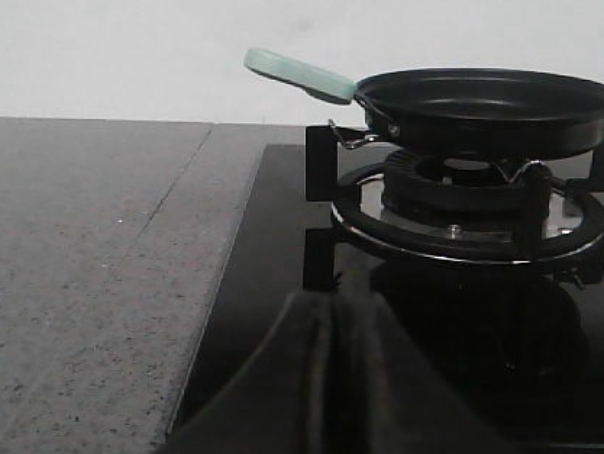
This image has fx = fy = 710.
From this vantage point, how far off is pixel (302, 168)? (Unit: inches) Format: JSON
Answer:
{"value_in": 22.8}
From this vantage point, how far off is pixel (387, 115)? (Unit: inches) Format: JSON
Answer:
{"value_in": 15.0}
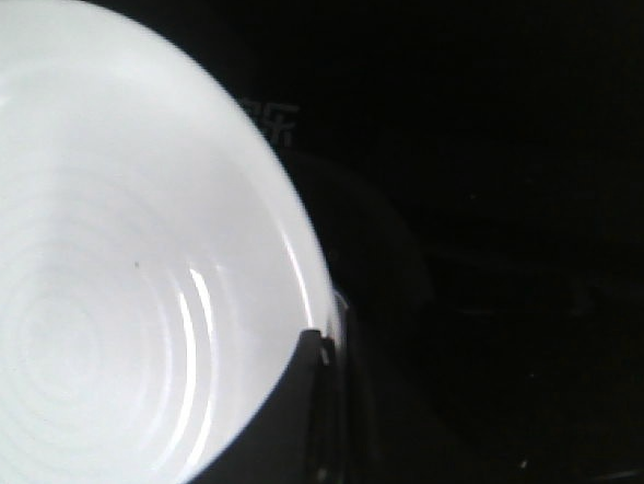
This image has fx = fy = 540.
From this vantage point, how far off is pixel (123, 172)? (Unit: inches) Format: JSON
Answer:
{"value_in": 4.7}
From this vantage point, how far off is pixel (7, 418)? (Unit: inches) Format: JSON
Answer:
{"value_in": 5.0}
